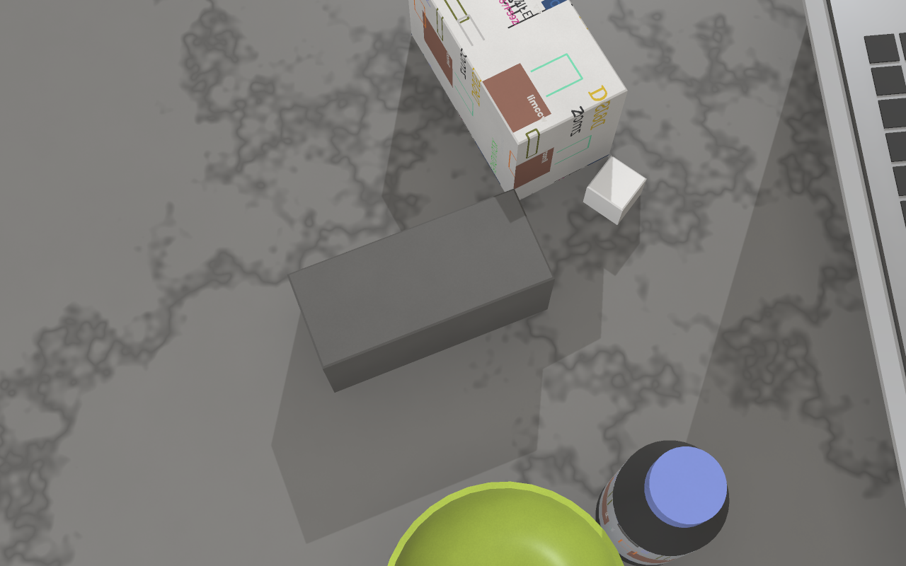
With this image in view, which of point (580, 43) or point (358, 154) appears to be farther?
point (358, 154)

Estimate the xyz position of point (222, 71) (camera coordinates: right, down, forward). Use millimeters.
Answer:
(-125, -115, 632)

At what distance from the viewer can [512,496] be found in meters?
0.537

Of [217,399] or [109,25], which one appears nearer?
[217,399]

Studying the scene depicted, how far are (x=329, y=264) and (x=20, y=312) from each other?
17.2 cm

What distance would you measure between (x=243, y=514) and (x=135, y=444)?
0.212 feet

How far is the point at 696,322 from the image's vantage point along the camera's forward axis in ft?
1.924

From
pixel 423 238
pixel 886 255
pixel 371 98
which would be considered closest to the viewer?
pixel 423 238

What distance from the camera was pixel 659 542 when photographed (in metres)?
0.471

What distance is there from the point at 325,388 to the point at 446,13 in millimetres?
193

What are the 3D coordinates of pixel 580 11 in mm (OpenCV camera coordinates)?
(71, -150, 641)

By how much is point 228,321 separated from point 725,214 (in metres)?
0.262

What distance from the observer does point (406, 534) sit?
1.717 feet

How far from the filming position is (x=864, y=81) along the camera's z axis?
61.3 cm

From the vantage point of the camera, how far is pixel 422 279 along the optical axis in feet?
1.769

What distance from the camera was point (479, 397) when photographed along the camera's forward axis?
0.576m

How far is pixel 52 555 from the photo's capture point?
0.555m
